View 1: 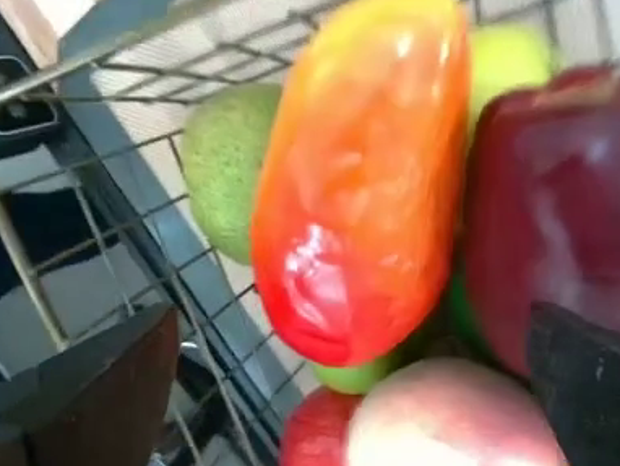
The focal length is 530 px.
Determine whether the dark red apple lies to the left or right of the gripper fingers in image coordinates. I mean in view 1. right
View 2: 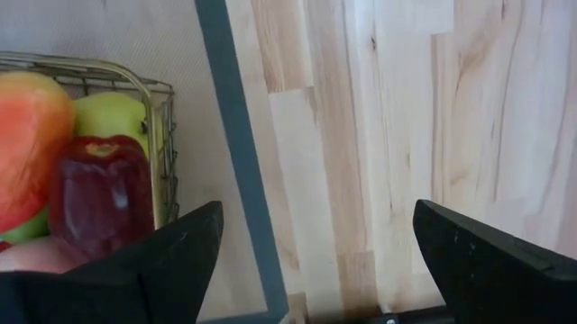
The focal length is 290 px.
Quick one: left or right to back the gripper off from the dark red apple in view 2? right
